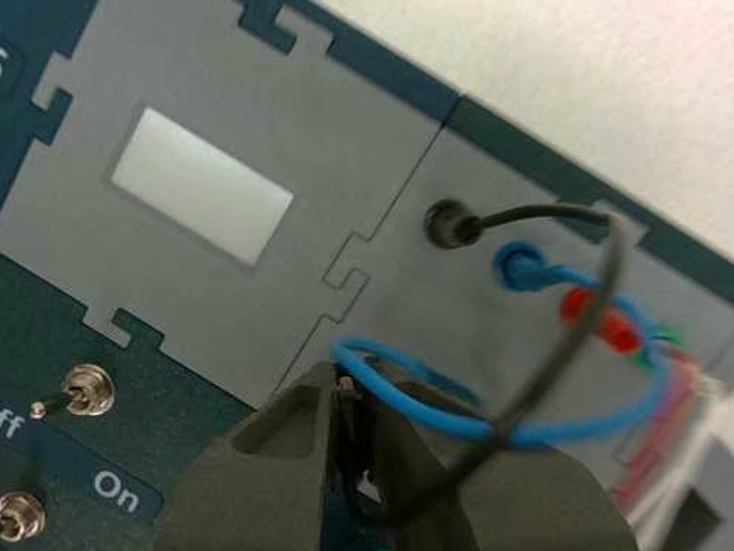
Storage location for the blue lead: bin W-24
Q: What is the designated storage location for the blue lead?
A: The blue lead should be stored in bin W-24.
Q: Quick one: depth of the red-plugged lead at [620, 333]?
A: 18.4 cm
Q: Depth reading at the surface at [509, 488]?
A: 8.0 cm
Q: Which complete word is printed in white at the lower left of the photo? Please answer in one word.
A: On
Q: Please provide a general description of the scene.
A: A close view shows a grey and dark teal panel with interlocking puzzle-like edges, a pale rectangular window and metal toggle switches. Coloured leads are attached on the right, with black and blue wires looping across the panel. The dark jaws of a gripper are visible at the bottom.
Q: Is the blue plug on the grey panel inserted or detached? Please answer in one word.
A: Inserted
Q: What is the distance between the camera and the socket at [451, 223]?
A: 17.7 cm
